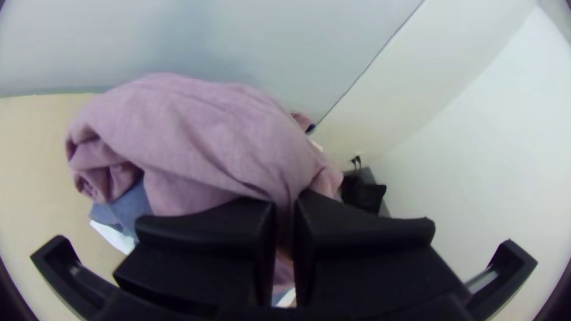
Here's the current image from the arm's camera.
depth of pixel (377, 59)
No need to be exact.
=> 46 cm
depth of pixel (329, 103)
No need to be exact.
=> 60 cm
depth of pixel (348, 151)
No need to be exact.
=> 108 cm
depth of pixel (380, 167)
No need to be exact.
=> 150 cm
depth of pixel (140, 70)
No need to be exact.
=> 28 cm
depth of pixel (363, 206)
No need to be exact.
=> 140 cm
